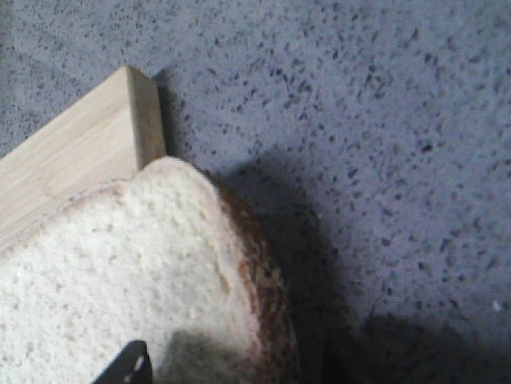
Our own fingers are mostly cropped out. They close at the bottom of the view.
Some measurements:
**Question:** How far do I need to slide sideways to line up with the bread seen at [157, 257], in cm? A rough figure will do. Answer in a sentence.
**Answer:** It comes to 2 cm to the left.

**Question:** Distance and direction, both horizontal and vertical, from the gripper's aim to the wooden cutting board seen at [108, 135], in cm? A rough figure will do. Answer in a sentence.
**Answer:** Correction is 5 cm to the left and 4 cm up.

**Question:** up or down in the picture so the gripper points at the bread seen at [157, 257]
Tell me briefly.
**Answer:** Up, in the image.

